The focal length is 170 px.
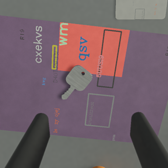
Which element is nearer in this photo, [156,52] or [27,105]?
[156,52]

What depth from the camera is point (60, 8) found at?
0.183 m

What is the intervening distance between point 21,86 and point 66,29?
0.264 feet

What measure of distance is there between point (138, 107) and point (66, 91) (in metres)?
0.084

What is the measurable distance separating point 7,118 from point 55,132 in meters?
0.060

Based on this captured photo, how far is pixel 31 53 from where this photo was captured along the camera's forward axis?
0.178m

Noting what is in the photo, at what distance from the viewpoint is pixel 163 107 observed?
7.53 inches

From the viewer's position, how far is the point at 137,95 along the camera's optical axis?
18.8cm

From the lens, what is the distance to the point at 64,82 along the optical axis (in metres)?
0.187

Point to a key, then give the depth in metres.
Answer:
(77, 80), 0.182 metres

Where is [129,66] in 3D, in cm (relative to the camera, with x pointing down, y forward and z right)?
(-1.8, 17.8, 4.8)

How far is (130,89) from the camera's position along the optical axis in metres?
0.186

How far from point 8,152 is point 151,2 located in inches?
10.48

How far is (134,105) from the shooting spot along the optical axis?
19.2 centimetres

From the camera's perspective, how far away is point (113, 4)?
179 mm

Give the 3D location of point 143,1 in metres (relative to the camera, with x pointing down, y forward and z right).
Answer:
(-0.087, 0.176, 0.063)

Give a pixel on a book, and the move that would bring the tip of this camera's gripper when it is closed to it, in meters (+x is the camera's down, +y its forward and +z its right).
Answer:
(103, 52), offset (-0.058, 0.070, 0.016)
